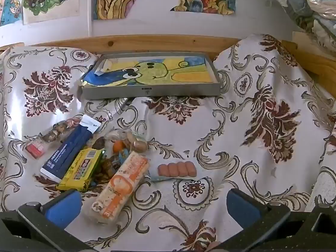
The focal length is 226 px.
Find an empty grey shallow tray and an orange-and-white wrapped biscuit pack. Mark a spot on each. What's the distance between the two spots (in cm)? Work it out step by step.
Empty grey shallow tray: at (151, 91), depth ≈ 53.1 cm
Orange-and-white wrapped biscuit pack: at (120, 187), depth ≈ 30.1 cm
Offset across the image ≈ 18.3 cm
Depth offset = 53.1 − 30.1 = 23.0 cm
Total distance = √(offset across the image² + depth offset²) = √(18.3² + 23.0²) = 29.4 cm
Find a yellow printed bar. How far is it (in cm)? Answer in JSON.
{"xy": [80, 169], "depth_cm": 36.0}
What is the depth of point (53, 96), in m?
0.527
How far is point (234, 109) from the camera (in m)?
0.493
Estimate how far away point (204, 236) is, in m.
0.238
